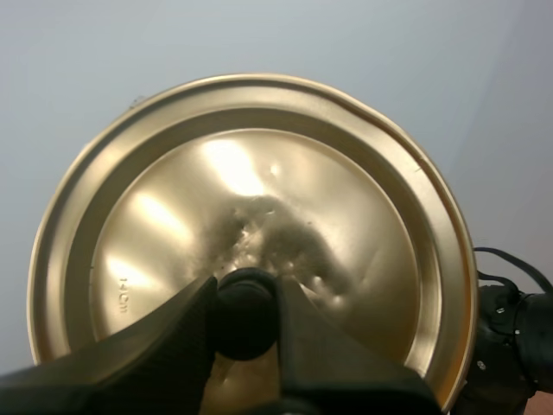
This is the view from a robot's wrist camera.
Prompt: Say the depth of point column 523, row 14.
Response: ~17.5 in

Prompt: Report the depth difference of point column 456, row 74 with respect to point column 341, row 196.
Response: ~12.0 in

Prompt: Based on this photo, what's the distance between point column 301, row 272 and point column 505, row 86?
Response: ~19.1 in

Prompt: What is the distance between point column 541, row 228 and point column 400, row 159, measured point to point?
Response: ~22.0 in

Prompt: What's the camera's distance to point column 400, row 159?
Response: ~5.1 in

Prompt: Can you measure point column 456, row 74 to point column 523, row 14?
Response: ~4.7 in

Prompt: For this image, determine the depth of point column 301, row 272.
Response: ~5.4 in

Prompt: How far away from the viewer does point column 541, row 228 sit?
Response: ~21.3 in

